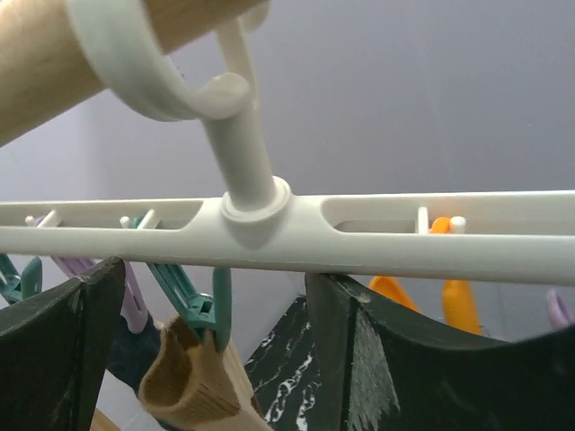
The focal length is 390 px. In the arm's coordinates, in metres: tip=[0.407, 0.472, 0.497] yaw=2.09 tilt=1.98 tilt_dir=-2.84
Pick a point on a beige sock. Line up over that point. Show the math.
Beige sock: at (186, 372)
Going straight down, the gripper lands at: (212, 265)
Offset right in the image ≈ -0.040 m
Offset up in the image ≈ 0.007 m (measured in the arm's xy plane; from this camera angle, the point appears below the landing spot)
Image right, in the arm's axes = (cos(yaw), sin(yaw)) = (cos(2.09), sin(2.09)) = (-0.496, 0.868)
Image up, in the arm's axes = (-sin(yaw), cos(yaw)) = (-0.868, -0.496)
Move = offset right × image right + offset up × image up = -0.040 × (-0.496, 0.868) + 0.007 × (-0.868, -0.496) = (0.014, -0.038) m
New position = tip + move = (0.407, 0.472) + (0.014, -0.038) = (0.421, 0.434) m
Length of the move = √(0.014² + (-0.038)²) = 0.040 m
Already lined up (within 0.02 m)? 0.040 ≥ 0.02, so no
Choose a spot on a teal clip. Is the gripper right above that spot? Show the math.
Teal clip: at (17, 286)
Going straight down, the gripper lands at: (212, 265)
Offset right in the image ≈ -0.119 m
Offset up in the image ≈ 0.053 m (measured in the arm's xy plane; from this camera angle, the point appears below the landing spot)
Image right, in the arm's axes = (cos(yaw), sin(yaw)) = (cos(2.09), sin(2.09)) = (-0.496, 0.868)
Image up, in the arm's axes = (-sin(yaw), cos(yaw)) = (-0.868, -0.496)
Move = offset right × image right + offset up × image up = -0.119 × (-0.496, 0.868) + 0.053 × (-0.868, -0.496) = (0.013, -0.130) m
New position = tip + move = (0.407, 0.472) + (0.013, -0.130) = (0.420, 0.342) m
Length of the move = √(0.013² + (-0.130)²) = 0.131 m
Lined up (within 0.02 m)? 0.131 ≥ 0.02, so no
